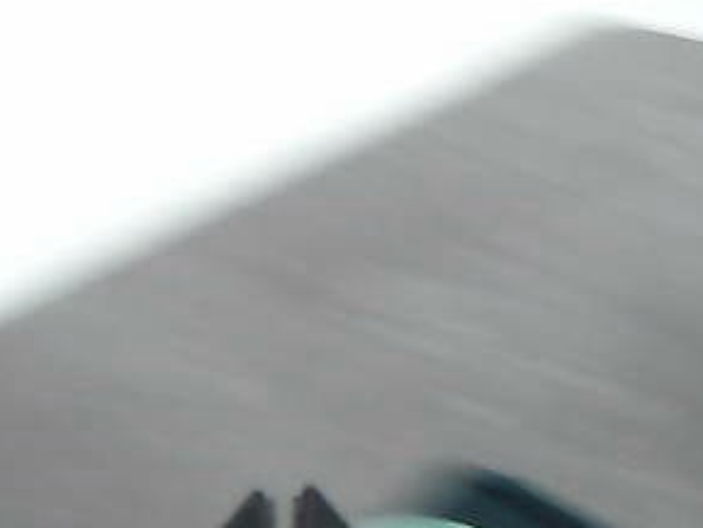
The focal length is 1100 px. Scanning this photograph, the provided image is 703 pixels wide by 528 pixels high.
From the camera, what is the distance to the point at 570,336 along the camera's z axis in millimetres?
721

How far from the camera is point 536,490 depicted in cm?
60.5

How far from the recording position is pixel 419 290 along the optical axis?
0.790 meters

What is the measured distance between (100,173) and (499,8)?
0.413 m

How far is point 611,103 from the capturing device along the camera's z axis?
1019 mm

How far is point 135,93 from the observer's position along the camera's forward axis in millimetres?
829

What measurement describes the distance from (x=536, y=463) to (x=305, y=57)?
16.91 inches

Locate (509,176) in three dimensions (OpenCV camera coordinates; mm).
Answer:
(129, -72, 913)

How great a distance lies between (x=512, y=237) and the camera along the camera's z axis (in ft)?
2.730

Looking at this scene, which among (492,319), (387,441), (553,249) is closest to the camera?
(387,441)

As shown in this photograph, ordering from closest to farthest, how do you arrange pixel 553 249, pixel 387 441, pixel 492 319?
pixel 387 441
pixel 492 319
pixel 553 249

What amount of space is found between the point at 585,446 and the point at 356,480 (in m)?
0.131

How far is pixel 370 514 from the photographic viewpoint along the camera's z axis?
0.601 m

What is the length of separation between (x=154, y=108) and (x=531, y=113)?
354mm

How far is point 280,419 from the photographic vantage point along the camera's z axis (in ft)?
2.203

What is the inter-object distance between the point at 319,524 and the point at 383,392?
58.5 cm

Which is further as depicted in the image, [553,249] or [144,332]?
[553,249]

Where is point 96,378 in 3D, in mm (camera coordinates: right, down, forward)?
(-168, 75, 718)

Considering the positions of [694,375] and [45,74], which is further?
[45,74]

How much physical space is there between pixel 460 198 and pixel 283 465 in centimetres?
32.6

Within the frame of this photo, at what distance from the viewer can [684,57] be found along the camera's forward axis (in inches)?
43.10

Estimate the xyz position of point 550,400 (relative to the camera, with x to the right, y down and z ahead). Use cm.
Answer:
(11.9, 8.1, 66.9)

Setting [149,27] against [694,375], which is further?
[149,27]
